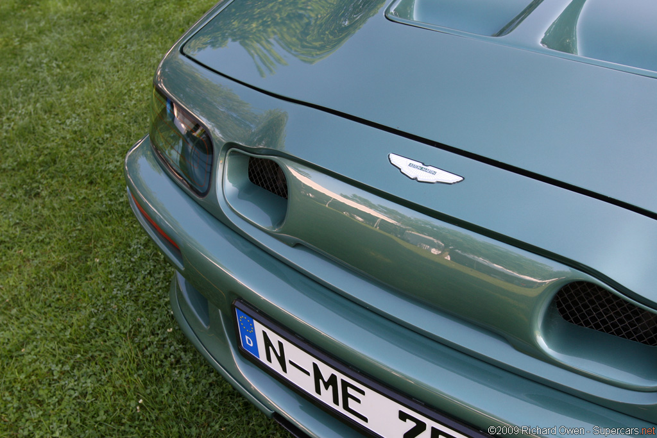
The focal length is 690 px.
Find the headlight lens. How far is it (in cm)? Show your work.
Location: (181, 142)
Opposite edges: (153, 90), (207, 191)
Size in pixels = √((207 − 153)² + (191 − 90)²) = 115 px
True size ≈ 24.2 cm
Distance = focal length × true size / size in pixels = 690 × 24.2 / 115 = 145.2 cm
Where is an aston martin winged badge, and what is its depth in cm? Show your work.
Location: (422, 170)
Opposite edges: (387, 158), (462, 180)
Size in pixels = √((462 − 387)² + (180 − 158)²) = 78 px
True size ≈ 13.0 cm
Distance = focal length × true size / size in pixels = 690 × 13.0 / 78 = 115.0 cm
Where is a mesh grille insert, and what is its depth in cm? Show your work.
Location: (267, 176)
Opposite edges: (248, 160), (286, 192)
Size in pixels = √((286 − 248)² + (192 − 160)²) = 50 px
True size ≈ 10.1 cm
Distance = focal length × true size / size in pixels = 690 × 10.1 / 50 = 139.4 cm
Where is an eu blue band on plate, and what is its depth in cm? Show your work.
Location: (247, 333)
Opposite edges: (238, 308), (255, 356)
Size in pixels = √((255 − 238)² + (356 − 308)²) = 51 px
True size ≈ 10.1 cm
Distance = focal length × true size / size in pixels = 690 × 10.1 / 51 = 136.6 cm
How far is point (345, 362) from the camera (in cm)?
120.0
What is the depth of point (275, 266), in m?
1.294
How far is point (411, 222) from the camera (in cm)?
112.4
